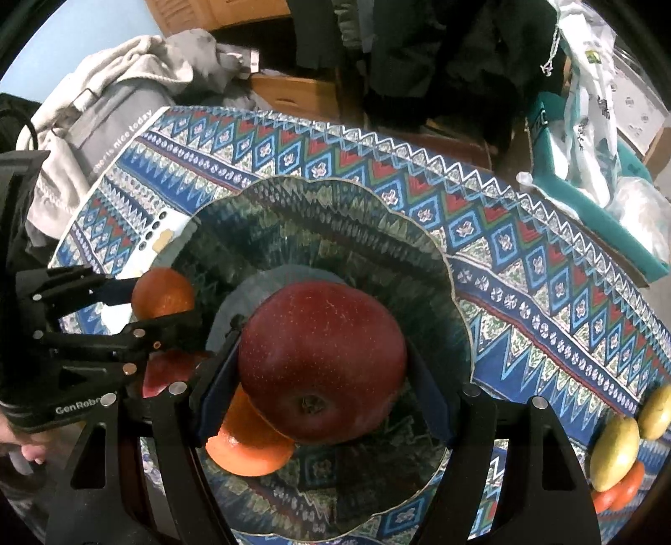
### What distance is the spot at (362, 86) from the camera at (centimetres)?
The distance between the camera and the spot at (362, 86) comes out to 57.9 cm.

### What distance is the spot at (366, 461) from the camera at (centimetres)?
The distance between the camera and the spot at (366, 461) comes out to 13.2 cm.

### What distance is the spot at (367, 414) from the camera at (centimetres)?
The distance between the camera and the spot at (367, 414) comes out to 8.1 cm.

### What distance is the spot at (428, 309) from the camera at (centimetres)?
The distance between the camera and the spot at (428, 309) comes out to 16.7 cm.

